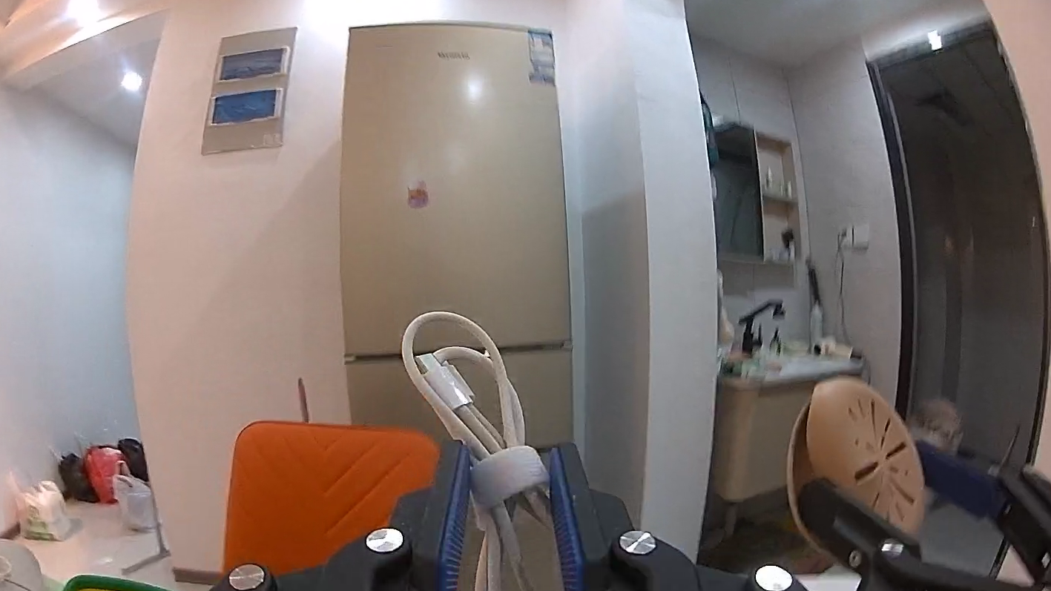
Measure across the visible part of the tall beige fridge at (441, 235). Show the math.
Actual size ≈ 50.3 cm
Opposite edges: (341, 239), (566, 231)
Size in the image = √((566 - 341)² + (239 - 231)²) = 225 px
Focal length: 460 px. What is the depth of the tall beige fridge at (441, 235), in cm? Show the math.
Distance from the camera = focal length × actual size / size in the image = 460 × 50.3 / 225 = 102.8 cm
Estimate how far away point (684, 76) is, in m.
1.141
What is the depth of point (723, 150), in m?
1.606
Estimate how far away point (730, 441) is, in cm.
129.6
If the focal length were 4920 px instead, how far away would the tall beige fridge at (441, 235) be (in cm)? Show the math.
Distance from the camera = focal length × actual size / size in the image = 4920 × 50.3 / 225 = 1099.9 cm
